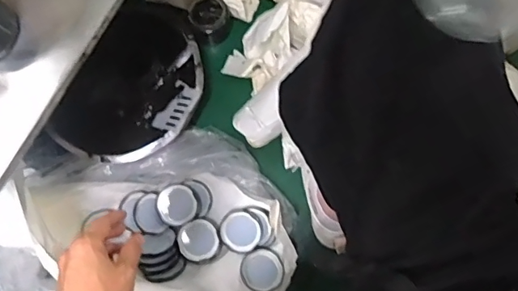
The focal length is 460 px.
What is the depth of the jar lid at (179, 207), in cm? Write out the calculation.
Opposite edges: (177, 184), (177, 226)
Actual size ~ 6.7 cm
Size in the image = 226 - 184 = 42 px
Depth = focal length * actual size / size in the image = 460 * 6.7 / 42 = 73.4 cm
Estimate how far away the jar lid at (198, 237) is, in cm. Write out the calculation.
Opposite edges: (198, 218), (198, 262)
Actual size ~ 6.9 cm
Size in the image = 262 - 218 = 44 px
Depth = focal length * actual size / size in the image = 460 * 6.9 / 44 = 72.1 cm
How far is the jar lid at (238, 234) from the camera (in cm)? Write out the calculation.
Opposite edges: (240, 210), (240, 253)
Actual size ~ 6.6 cm
Size in the image = 253 - 210 = 43 px
Depth = focal length * actual size / size in the image = 460 * 6.6 / 43 = 70.6 cm
